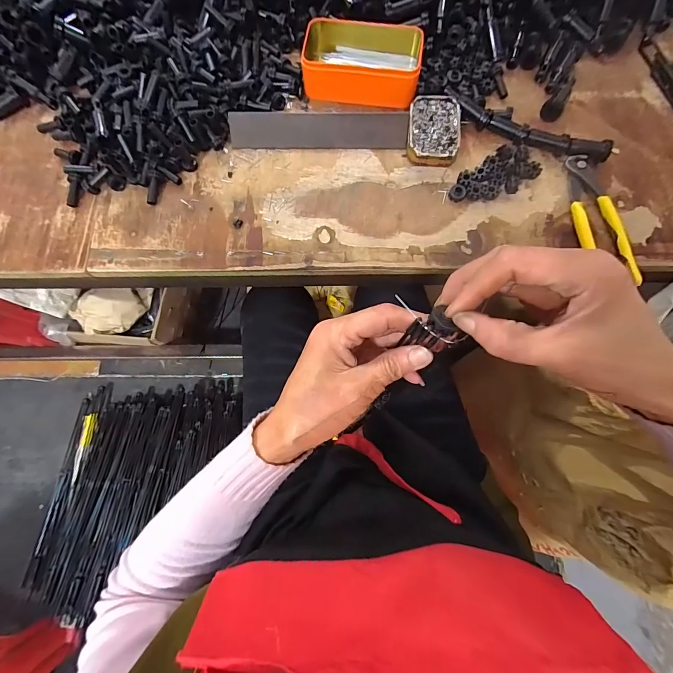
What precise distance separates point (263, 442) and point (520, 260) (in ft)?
0.65

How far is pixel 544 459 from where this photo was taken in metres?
0.54

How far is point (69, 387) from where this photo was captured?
1099 millimetres

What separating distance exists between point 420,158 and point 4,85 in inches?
20.71

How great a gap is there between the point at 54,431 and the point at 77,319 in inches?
17.74

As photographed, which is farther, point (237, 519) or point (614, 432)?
point (614, 432)

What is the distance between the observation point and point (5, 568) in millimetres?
1013

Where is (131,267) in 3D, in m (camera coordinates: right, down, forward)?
(-0.238, -0.080, 0.413)

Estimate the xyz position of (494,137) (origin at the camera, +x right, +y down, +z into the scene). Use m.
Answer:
(0.196, -0.247, 0.442)

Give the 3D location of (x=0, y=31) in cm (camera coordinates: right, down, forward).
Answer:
(-42.6, -38.6, 45.0)

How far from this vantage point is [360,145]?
0.44 metres

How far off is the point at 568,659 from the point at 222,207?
1.554ft

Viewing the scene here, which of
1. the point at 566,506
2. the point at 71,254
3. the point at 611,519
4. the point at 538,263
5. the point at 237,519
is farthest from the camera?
the point at 566,506

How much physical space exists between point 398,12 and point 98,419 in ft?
3.87

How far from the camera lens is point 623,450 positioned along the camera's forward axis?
442 mm

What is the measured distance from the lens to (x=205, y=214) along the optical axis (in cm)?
42.6

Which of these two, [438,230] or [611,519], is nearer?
[438,230]

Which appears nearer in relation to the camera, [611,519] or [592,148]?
[592,148]

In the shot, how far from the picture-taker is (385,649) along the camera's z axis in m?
0.19

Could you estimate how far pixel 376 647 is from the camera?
0.19 m

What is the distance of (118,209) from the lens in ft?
1.41

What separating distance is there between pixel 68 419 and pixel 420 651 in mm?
1262

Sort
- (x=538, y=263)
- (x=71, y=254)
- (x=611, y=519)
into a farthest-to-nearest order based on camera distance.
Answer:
(x=611, y=519), (x=71, y=254), (x=538, y=263)
